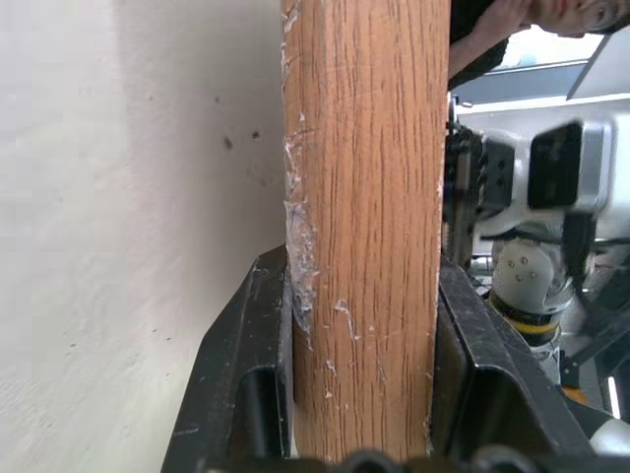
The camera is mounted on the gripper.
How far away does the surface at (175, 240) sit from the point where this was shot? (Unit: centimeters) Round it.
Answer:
I'd estimate 12 centimeters.
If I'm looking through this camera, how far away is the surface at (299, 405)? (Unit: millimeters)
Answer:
Estimated at 75 millimeters.
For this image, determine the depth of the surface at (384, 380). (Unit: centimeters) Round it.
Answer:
It's roughly 7 centimeters from the lens.
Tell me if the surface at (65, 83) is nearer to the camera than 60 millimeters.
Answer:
no
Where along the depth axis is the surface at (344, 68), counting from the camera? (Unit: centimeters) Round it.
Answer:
6 centimeters.
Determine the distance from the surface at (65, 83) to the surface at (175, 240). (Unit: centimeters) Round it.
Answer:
5 centimeters or so.
